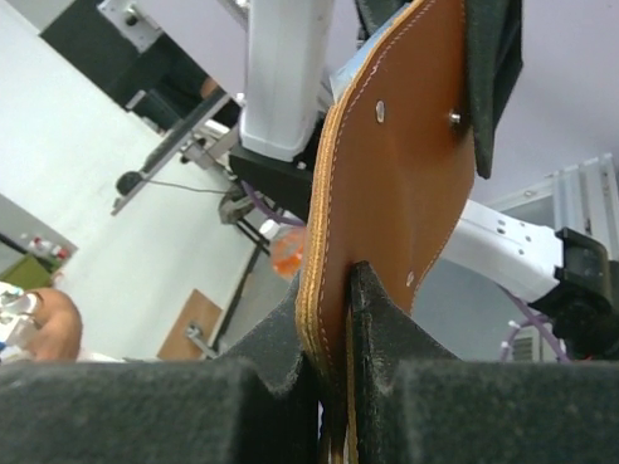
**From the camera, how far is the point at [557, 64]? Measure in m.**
0.618 m.

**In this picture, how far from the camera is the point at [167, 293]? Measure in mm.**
2822 mm.

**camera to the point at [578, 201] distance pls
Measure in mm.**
686 mm.

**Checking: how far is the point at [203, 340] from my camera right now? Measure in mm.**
2855 mm.

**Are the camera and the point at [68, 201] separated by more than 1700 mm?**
Yes.

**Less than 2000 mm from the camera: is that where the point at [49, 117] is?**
No.

